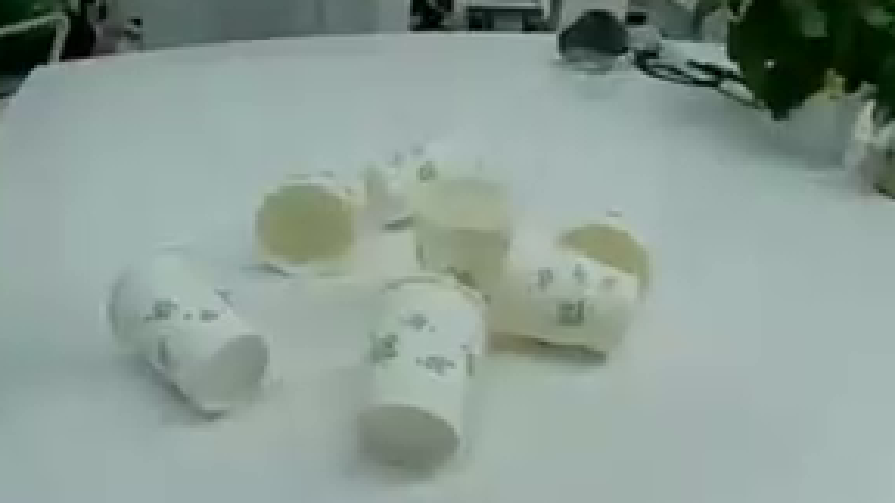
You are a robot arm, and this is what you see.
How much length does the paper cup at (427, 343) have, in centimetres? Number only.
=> 10.4
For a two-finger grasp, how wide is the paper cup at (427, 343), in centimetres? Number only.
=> 5.1
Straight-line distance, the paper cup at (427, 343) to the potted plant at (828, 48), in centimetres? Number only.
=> 68.8
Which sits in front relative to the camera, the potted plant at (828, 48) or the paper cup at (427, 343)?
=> paper cup
